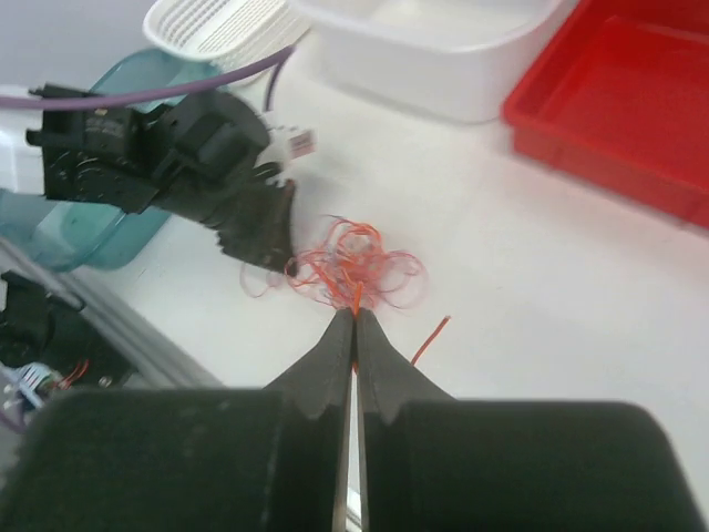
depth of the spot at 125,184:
33.0 centimetres
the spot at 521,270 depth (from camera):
48.8 centimetres
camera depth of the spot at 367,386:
8.4 centimetres
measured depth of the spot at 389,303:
50.6 centimetres
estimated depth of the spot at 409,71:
53.1 centimetres
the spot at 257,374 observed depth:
50.4 centimetres
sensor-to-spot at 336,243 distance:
55.4 centimetres
